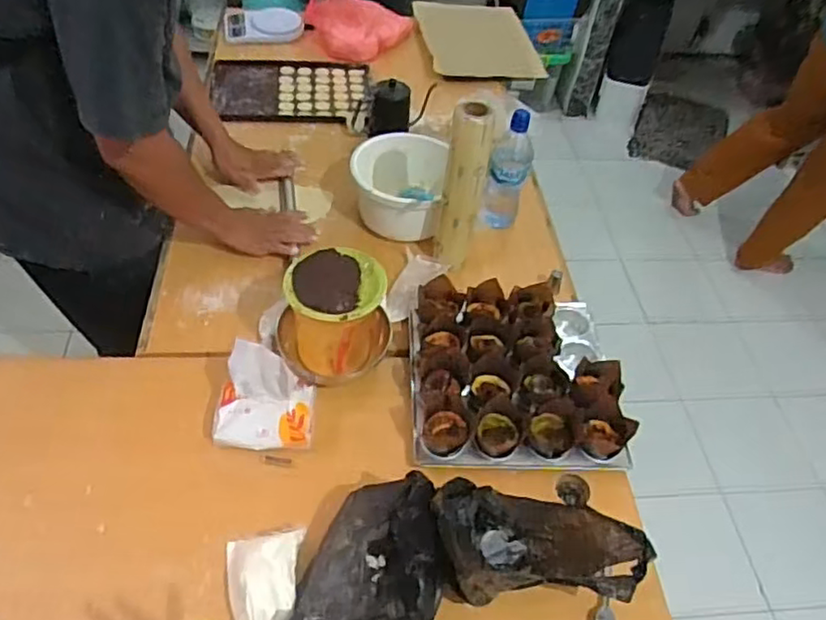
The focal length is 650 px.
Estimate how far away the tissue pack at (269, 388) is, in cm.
88.9
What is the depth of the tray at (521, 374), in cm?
99.0
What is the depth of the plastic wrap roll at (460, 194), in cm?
107.3
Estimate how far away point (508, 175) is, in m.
1.152
